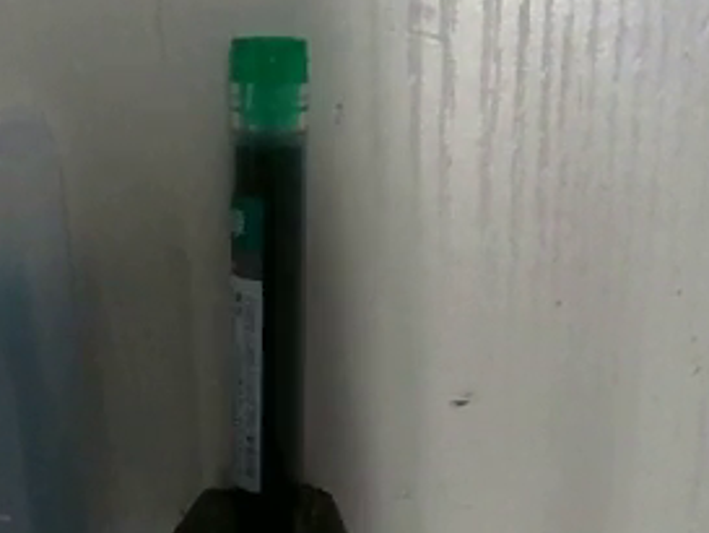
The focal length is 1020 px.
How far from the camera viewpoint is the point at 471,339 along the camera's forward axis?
5.56 inches

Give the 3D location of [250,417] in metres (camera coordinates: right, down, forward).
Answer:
(-0.014, 0.020, 0.134)

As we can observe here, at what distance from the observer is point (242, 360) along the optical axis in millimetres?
133

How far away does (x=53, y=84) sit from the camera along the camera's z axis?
0.426ft

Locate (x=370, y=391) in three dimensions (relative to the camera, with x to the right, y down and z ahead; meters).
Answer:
(0.002, 0.018, 0.142)

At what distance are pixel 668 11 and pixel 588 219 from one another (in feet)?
0.09

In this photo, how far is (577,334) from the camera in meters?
0.14

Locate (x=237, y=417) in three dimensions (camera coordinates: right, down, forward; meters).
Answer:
(-0.016, 0.020, 0.135)

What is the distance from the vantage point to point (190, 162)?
0.437 feet

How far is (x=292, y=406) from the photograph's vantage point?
135 mm

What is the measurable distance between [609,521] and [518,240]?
0.05m

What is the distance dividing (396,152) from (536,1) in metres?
0.03

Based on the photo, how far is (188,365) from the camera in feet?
0.46

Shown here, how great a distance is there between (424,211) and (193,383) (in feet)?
0.13

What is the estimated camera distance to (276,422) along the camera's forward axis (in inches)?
5.28

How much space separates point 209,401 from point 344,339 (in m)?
0.02

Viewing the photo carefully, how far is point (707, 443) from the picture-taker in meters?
0.15
